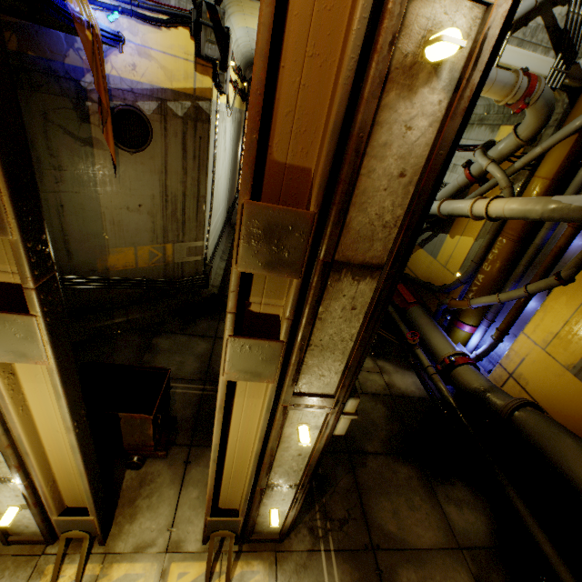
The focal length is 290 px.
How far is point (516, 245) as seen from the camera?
7.65 meters

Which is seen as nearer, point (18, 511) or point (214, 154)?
point (18, 511)

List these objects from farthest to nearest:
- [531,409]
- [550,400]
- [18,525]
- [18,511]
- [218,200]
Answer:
[218,200], [550,400], [531,409], [18,525], [18,511]

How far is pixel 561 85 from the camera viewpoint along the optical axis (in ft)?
22.1

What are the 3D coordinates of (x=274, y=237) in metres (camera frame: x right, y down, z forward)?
(-0.11, -0.34, 1.85)

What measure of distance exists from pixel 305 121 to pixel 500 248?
837cm

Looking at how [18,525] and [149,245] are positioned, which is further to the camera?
[149,245]

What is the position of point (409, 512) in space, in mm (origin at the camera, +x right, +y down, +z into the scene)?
(2031, 3790, 4980)

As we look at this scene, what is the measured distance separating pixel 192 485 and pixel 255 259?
4.54 m

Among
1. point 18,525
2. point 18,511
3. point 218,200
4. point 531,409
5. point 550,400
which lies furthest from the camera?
point 218,200

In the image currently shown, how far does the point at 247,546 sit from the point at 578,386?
693 centimetres

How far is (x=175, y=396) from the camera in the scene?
6.01 metres

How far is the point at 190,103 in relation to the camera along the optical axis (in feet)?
20.1

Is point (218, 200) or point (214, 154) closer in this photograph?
point (214, 154)

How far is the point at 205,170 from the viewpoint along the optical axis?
23.1ft

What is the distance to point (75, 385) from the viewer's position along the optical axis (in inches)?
102

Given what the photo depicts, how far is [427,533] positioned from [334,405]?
3.94 meters

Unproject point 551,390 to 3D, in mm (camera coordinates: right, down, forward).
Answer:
(5746, 2196, 6418)

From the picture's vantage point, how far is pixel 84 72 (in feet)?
16.2

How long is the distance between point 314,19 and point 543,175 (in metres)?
8.23

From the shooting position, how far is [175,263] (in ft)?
25.4

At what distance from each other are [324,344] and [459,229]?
9572 mm

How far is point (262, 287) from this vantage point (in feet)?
7.34
